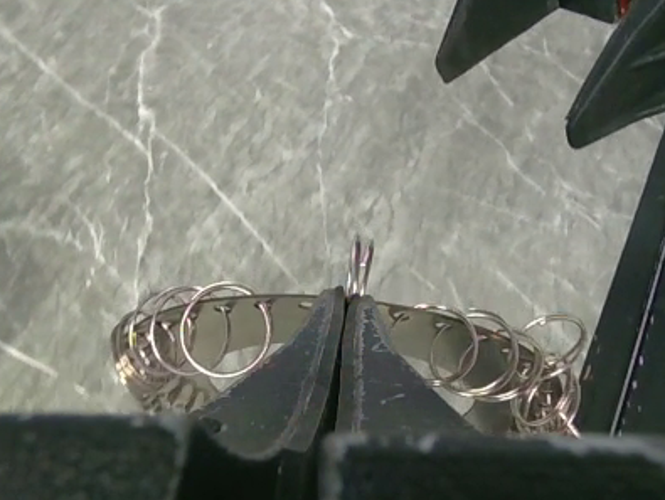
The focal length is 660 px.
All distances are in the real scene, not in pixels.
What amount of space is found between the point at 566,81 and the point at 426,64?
0.14 metres

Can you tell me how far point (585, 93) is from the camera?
0.785 ft

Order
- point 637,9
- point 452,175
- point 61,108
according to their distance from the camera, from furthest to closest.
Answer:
point 61,108, point 452,175, point 637,9

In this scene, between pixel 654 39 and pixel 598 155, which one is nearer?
pixel 654 39

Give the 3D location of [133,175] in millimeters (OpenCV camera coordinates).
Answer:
(-168, -63, 571)

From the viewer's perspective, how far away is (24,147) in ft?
1.93

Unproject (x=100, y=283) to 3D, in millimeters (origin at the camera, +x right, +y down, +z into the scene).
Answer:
(-177, 25, 517)

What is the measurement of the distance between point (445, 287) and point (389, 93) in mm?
211

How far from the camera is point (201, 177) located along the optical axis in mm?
570

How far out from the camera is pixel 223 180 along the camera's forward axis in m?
0.57

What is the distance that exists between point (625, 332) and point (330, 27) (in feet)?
1.34

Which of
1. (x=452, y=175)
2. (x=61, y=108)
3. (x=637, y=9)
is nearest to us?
(x=637, y=9)

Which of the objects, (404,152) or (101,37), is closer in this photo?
(404,152)

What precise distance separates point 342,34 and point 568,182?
273 millimetres

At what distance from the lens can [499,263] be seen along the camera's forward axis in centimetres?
52.4

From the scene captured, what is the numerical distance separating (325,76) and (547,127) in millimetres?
217

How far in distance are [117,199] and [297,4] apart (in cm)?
29.0

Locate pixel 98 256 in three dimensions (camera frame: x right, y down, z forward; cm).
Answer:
(-18.3, 0.5, 53.0)

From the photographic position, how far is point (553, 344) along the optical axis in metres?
0.49

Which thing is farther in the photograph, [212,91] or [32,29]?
[32,29]

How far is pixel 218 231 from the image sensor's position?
542mm

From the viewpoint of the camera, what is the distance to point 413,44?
658 millimetres

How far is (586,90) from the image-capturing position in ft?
0.78
